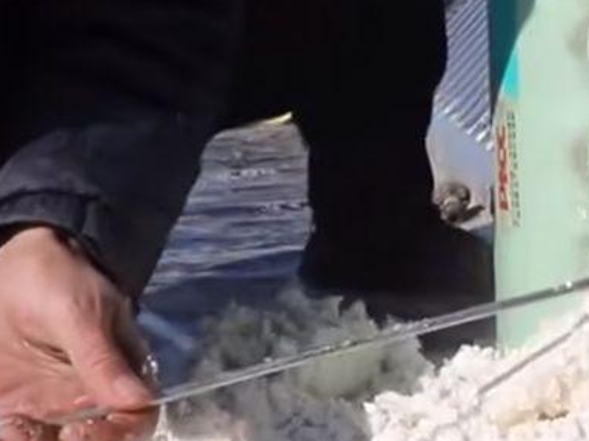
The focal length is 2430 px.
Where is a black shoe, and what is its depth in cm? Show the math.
Pixel: (403, 272)
Edges: (297, 271), (492, 272)
Size in pixels = √((492 − 297)² + (272 − 271)²) = 195 px
Physical size ≈ 15.0 cm
Distance = focal length × physical size ÷ size in pixels = 2430 × 15.0 ÷ 195 = 186.9 cm
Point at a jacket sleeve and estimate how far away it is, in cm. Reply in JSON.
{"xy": [129, 51], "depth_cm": 149.3}
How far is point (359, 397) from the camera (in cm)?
156.2
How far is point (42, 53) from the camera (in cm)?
149.3
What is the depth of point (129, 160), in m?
1.43
